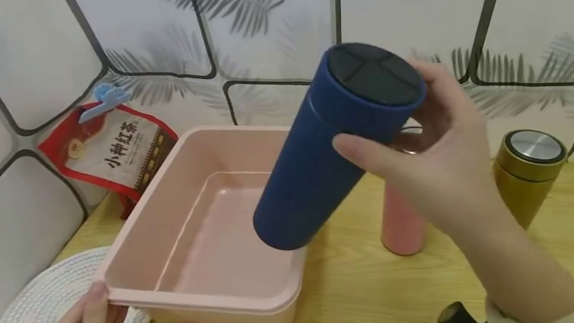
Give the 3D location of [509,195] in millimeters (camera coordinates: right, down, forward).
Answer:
(257, 44, 417)

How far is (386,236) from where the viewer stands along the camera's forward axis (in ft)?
1.724

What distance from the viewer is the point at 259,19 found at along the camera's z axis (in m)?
0.494

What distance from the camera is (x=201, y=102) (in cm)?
65.1

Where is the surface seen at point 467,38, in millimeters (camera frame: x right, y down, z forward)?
(245, -184, 464)

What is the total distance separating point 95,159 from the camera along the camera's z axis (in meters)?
0.570

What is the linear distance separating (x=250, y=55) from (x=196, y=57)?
9.1 cm

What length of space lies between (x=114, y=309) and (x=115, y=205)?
26.4 cm

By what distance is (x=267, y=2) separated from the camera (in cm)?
47.3

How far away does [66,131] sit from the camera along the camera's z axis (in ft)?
1.702

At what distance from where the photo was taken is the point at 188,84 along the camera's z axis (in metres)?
0.625

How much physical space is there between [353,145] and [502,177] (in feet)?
0.975

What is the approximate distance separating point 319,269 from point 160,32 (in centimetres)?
44.7

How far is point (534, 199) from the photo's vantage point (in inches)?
16.02

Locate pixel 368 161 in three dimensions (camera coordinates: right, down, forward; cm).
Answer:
(4.6, 0.0, 20.6)

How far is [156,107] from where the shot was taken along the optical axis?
687mm
